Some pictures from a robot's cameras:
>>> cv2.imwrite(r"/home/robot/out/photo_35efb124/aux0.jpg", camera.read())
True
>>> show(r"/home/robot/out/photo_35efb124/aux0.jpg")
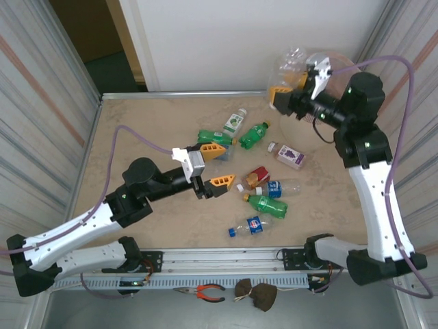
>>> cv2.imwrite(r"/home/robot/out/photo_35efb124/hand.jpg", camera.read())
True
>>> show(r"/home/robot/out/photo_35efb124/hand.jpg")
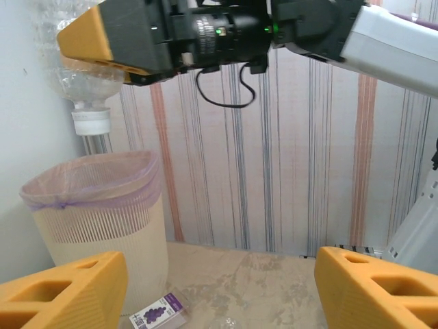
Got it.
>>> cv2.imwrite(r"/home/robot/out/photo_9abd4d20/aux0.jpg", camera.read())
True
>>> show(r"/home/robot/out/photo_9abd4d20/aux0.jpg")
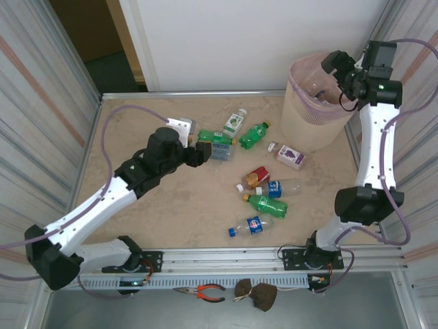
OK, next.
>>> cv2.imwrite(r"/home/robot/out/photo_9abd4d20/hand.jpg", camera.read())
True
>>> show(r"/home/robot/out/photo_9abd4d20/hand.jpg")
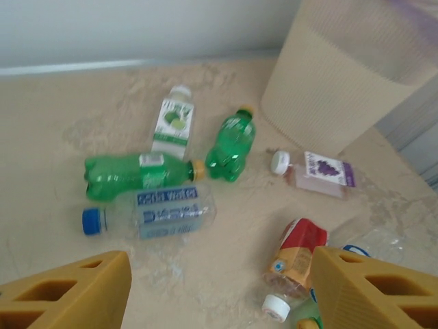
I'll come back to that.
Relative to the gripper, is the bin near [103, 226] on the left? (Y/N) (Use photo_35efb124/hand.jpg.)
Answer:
Y
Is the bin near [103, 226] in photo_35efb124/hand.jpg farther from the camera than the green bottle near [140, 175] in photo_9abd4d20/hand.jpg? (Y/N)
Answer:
Y
